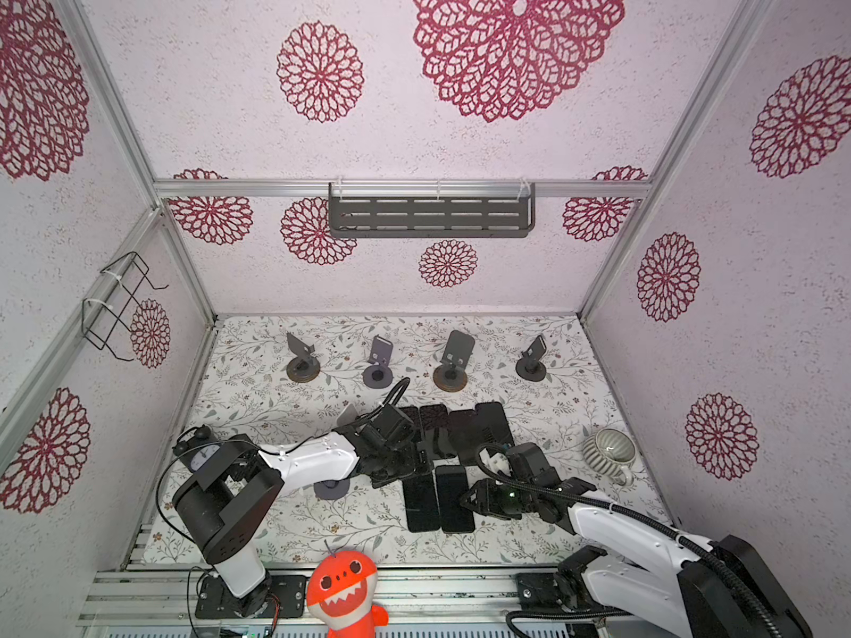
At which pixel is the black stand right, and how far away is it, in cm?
(530, 367), 107.2 cm
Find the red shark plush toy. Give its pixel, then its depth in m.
(339, 580), 0.693 m
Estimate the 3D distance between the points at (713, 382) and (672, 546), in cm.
49.8
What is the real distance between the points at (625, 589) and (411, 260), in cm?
87.6
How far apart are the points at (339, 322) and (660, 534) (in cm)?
92.9
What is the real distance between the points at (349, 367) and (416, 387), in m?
0.196
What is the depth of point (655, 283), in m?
0.986
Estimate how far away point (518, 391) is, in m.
1.064
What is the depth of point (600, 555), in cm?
66.3
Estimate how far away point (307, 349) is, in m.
1.075
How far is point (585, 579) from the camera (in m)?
0.635
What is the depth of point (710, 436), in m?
0.818
